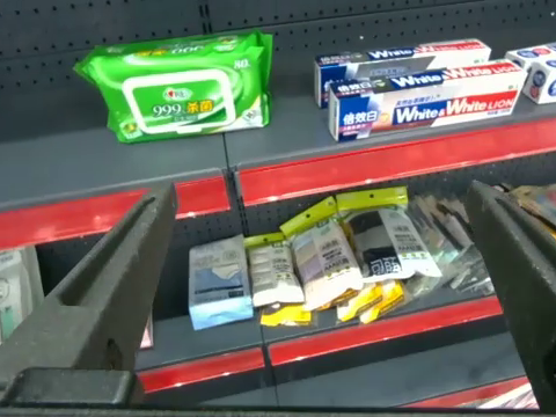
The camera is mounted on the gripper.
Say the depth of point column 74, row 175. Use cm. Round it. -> approx. 44 cm
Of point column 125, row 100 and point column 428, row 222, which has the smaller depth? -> point column 125, row 100
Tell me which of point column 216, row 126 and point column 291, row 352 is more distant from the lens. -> point column 291, row 352
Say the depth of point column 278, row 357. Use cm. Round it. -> approx. 71 cm
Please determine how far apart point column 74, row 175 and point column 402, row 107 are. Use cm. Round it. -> approx. 38 cm
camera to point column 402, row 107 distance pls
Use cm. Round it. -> approx. 42 cm
